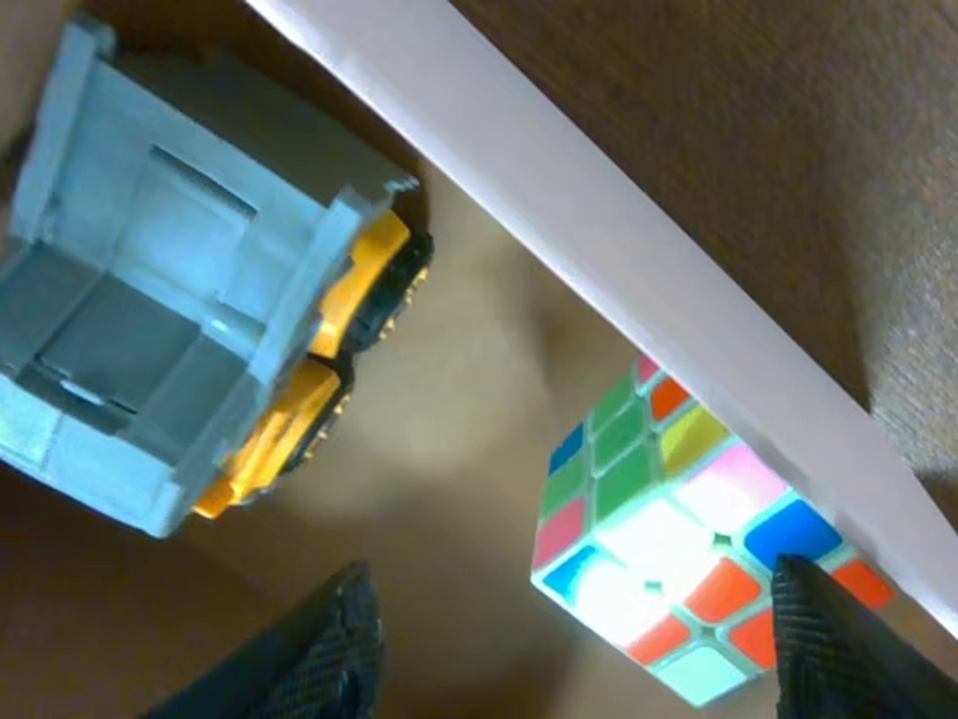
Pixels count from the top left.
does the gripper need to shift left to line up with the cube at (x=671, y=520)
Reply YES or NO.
NO
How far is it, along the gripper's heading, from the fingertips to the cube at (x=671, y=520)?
3.3 cm
